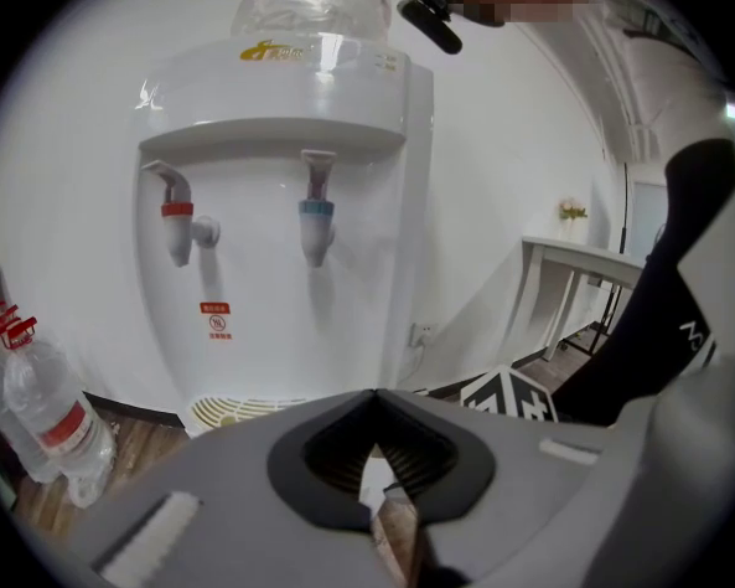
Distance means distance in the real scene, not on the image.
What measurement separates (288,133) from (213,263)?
0.133m

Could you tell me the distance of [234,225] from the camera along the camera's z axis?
14.2 cm

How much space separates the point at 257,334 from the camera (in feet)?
0.579

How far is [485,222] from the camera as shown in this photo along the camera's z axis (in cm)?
53.6

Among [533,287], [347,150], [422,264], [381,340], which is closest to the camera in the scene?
[347,150]

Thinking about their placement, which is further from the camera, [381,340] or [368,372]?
[368,372]

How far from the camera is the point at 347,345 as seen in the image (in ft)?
0.666

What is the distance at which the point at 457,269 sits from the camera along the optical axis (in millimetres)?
552

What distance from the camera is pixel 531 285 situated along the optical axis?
2.064ft

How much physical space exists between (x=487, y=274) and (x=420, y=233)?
1.922ft

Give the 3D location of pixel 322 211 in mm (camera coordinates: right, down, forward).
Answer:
(-29, -54, 114)

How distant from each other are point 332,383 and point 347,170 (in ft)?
0.763

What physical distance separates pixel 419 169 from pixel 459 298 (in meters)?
0.534

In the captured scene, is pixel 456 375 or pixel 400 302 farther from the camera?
pixel 456 375

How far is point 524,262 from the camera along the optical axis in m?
0.658

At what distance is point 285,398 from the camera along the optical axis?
0.201m

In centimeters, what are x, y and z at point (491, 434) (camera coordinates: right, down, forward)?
(4.5, 5.1, 5.1)
